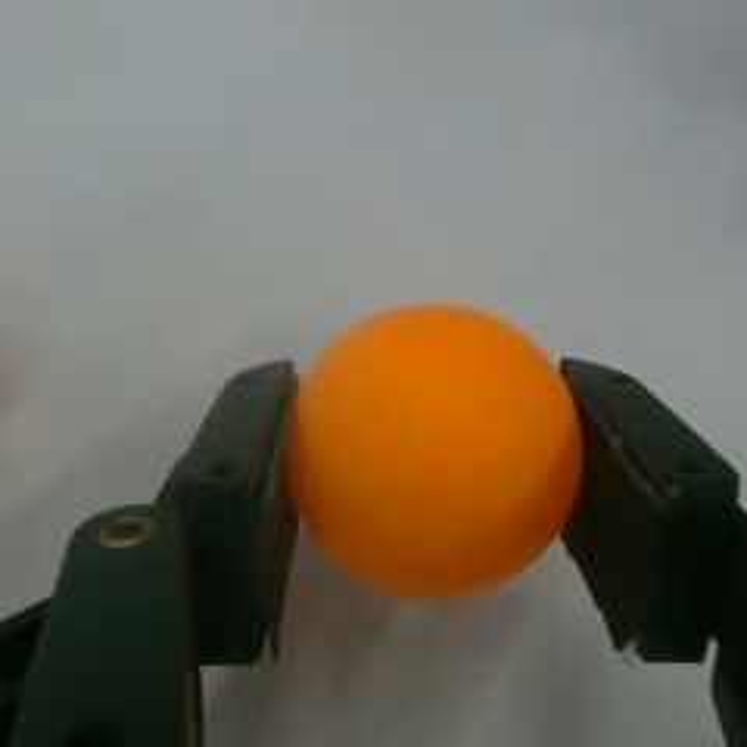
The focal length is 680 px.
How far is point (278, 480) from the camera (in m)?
0.08
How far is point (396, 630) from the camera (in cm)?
11.6
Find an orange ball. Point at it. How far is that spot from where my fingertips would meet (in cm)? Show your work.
Where the fingertips would meet: at (418, 418), depth ~ 11.4 cm
Orange ball: at (437, 427), depth ~ 7.5 cm
Ahead = object depth - fingertip depth = 7.5 - 11.4 = -3.9 cm
Right of the fingertips ~ -0.1 cm
Down from the fingertips ~ -0.1 cm
Straight-line distance = sqrt(ahead**2 + right**2 + down**2) = sqrt((-3.9)**2 + (-0.1)**2 + (-0.1)**2) = 3.9 cm
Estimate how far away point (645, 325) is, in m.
0.17
